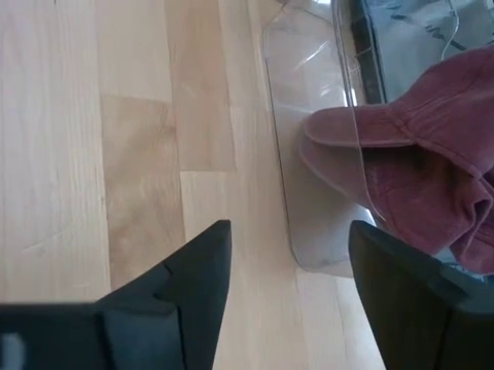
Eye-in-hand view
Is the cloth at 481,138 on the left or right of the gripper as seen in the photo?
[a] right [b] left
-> [a]
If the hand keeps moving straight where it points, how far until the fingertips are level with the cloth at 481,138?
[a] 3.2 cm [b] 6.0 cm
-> [b]
